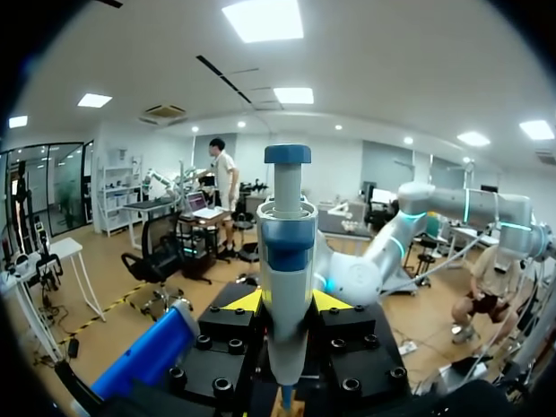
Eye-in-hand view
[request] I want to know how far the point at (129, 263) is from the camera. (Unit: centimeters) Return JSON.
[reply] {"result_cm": 215.8}
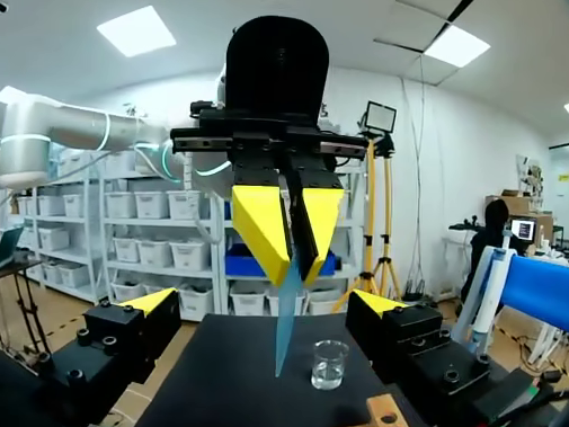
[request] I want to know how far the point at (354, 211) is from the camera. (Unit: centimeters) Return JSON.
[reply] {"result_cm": 214.2}
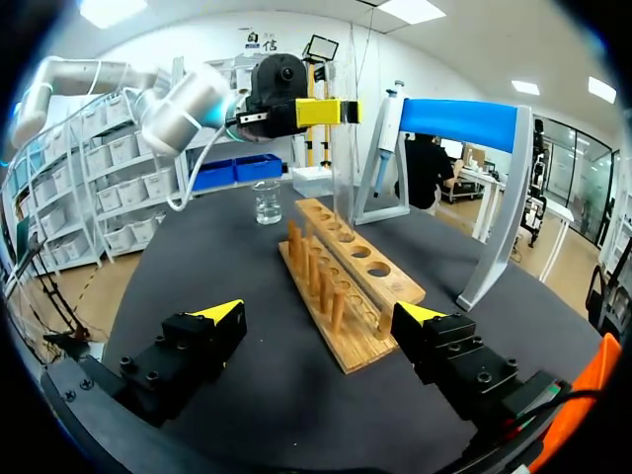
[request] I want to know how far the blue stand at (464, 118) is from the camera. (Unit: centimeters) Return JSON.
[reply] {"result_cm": 21.1}
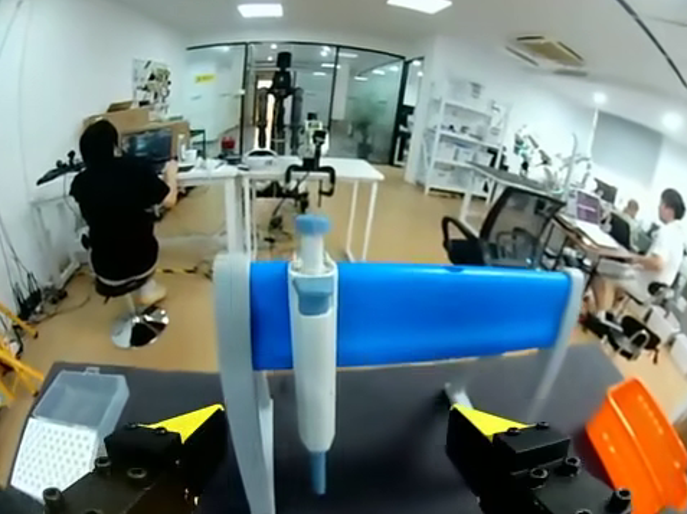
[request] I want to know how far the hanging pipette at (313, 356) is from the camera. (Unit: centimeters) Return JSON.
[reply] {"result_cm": 15.0}
